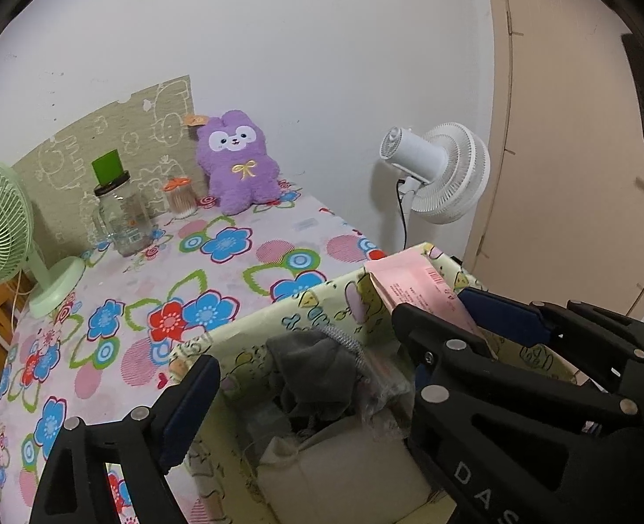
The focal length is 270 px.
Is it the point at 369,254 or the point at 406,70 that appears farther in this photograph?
the point at 406,70

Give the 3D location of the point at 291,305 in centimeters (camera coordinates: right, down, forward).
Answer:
(-1.8, 2.5, 15.4)

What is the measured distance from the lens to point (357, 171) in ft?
2.404

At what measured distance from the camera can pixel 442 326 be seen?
92 millimetres

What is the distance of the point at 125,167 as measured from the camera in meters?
0.426

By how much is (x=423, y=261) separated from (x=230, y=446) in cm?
15.6

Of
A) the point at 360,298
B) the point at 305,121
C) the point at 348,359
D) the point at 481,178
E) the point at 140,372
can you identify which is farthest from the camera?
the point at 305,121

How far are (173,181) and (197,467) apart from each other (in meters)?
0.481

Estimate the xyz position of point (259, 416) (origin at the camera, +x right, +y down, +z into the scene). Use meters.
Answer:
(-0.043, 0.107, 0.162)

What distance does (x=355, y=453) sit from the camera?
118 mm

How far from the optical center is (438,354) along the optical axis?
3.13 inches

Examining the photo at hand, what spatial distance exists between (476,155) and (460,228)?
0.693m

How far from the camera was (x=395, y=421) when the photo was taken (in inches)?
5.35

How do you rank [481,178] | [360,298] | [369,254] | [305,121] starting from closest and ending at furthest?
[360,298] < [369,254] < [481,178] < [305,121]

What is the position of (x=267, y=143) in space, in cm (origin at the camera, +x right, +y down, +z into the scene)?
(-12.3, -27.3, 57.1)

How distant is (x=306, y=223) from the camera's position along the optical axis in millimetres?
415

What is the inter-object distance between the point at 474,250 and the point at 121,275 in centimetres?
134.6

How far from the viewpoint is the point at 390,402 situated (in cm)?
14.6

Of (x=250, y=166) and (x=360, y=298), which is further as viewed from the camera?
(x=250, y=166)

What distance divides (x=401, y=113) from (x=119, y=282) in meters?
0.801

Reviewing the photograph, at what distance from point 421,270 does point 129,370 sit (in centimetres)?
29.6

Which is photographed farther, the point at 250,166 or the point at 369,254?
the point at 250,166

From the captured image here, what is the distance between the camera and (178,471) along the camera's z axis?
0.477 feet
